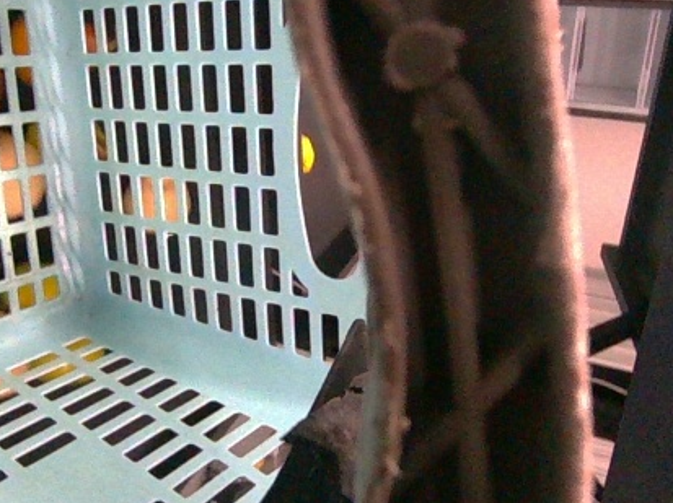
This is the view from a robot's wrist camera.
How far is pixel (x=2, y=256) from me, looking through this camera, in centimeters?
~30.3 centimeters
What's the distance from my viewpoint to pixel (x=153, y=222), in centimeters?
~32.6 centimeters
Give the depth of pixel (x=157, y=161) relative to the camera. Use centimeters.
~31.4 centimeters
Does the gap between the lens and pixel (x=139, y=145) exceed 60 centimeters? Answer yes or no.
no
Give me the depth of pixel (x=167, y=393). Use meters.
~0.317 meters
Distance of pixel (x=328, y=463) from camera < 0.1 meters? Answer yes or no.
yes
